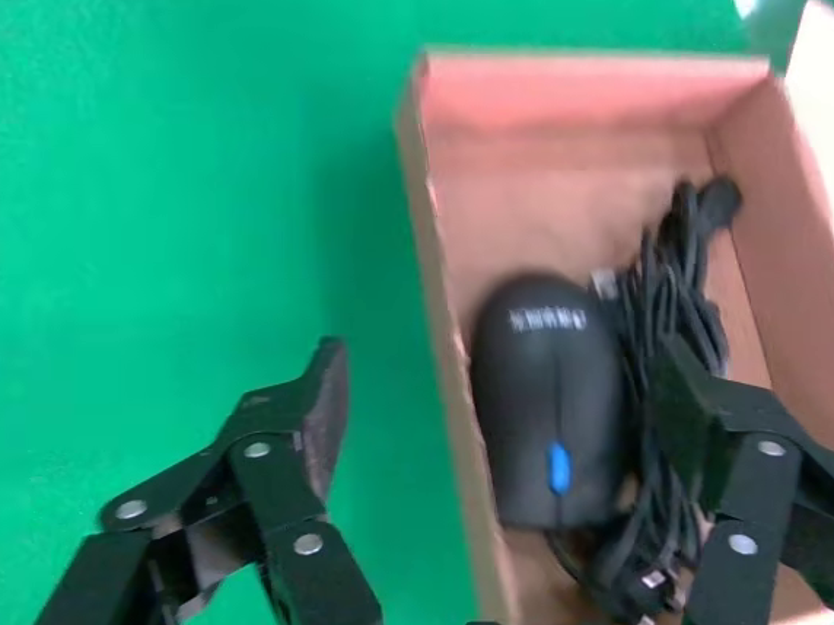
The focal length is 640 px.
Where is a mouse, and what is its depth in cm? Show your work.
Location: (547, 356)
Edges: (542, 272), (552, 528)
Size in pixels = sqrt((552 - 542)**2 + (528 - 272)**2) = 256 px
Real size ~ 10.6 cm
Distance from the camera = focal length * real size / size in pixels = 640 * 10.6 / 256 = 26.5 cm
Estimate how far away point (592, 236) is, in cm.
30.9
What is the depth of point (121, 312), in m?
0.250
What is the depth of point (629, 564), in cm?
25.0
